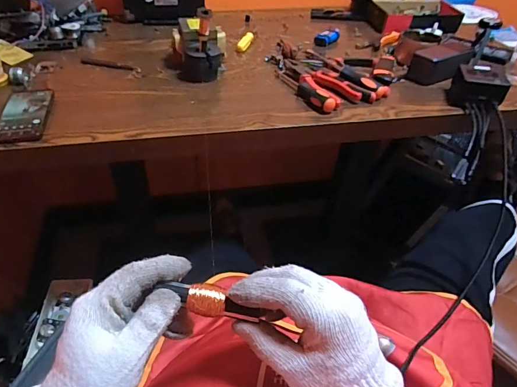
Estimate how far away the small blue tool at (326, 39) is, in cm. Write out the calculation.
Opposite edges: (314, 43), (339, 31)
Real span parallel to the image plane: about 6.7 cm
Span in the image = sqrt((339 - 314)^2 + (43 - 31)^2) = 28 px
Focal length: about 370 px
Distance from the camera = focal length * real span / span in the image = 370 * 6.7 / 28 = 88.5 cm
